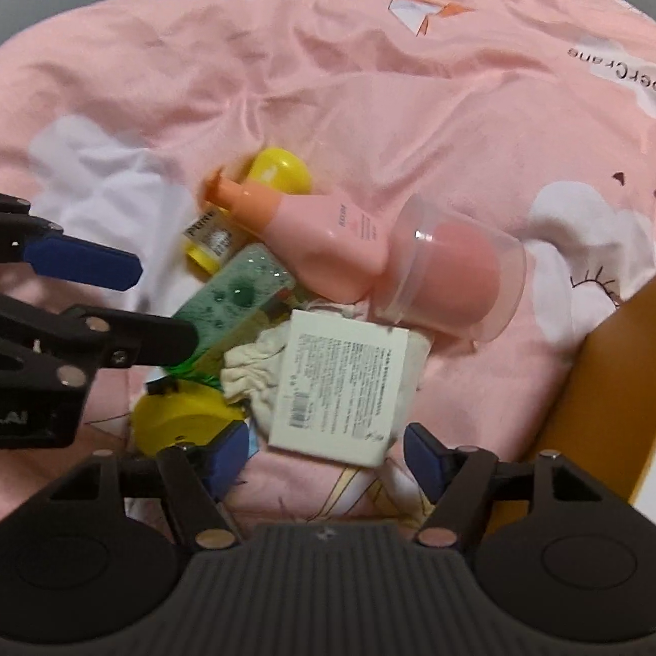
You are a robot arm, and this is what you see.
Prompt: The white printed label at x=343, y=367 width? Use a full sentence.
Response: To fit around the white printed label at x=343, y=367, the fingers should spread 0.056 m.

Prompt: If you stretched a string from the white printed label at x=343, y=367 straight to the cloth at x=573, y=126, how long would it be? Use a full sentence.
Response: From the white printed label at x=343, y=367 to the cloth at x=573, y=126 it is 0.237 m.

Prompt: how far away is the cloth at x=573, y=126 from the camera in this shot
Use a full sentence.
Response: The cloth at x=573, y=126 appears at a camera distance of 0.195 m.

